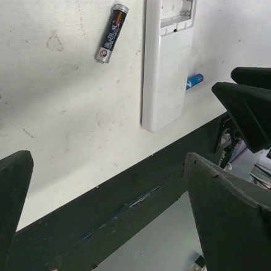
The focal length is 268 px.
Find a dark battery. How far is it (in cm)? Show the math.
Location: (111, 24)
Opposite edges: (102, 62), (121, 4)
Apparent span = √((121 − 102)² + (62 − 4)²) = 61 px
Physical span ≈ 4.3 cm
Depth = focal length × physical span ÷ apparent span = 268 × 4.3 ÷ 61 = 18.9 cm
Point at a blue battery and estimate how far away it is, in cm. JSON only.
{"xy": [194, 81], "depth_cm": 30.9}
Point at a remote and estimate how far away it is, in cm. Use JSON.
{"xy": [167, 61], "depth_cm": 23.5}
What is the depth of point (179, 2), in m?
0.24
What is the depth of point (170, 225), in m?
0.48
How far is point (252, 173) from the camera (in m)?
0.79
